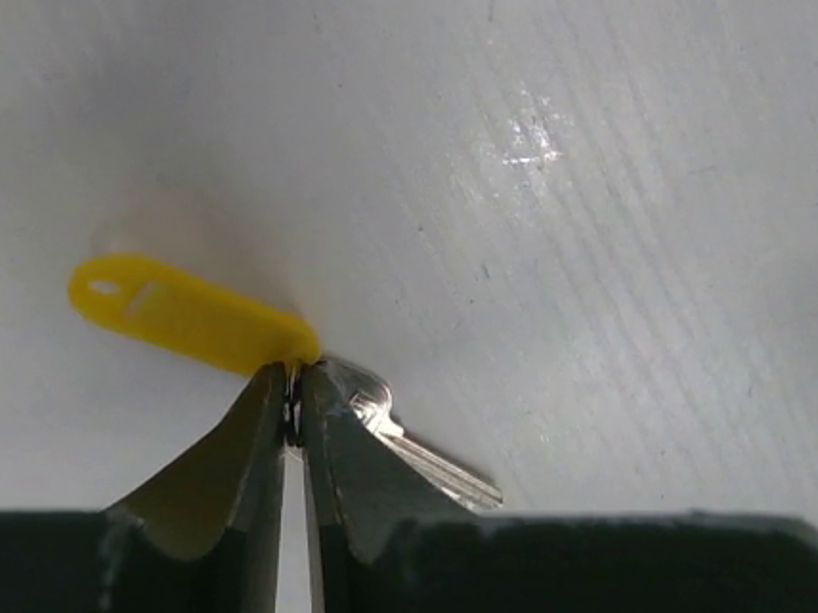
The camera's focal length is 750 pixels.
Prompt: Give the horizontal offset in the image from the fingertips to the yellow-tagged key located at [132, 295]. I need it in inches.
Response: Approximately 1.2 inches left.

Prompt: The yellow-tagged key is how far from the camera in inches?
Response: I'd estimate 5.5 inches.

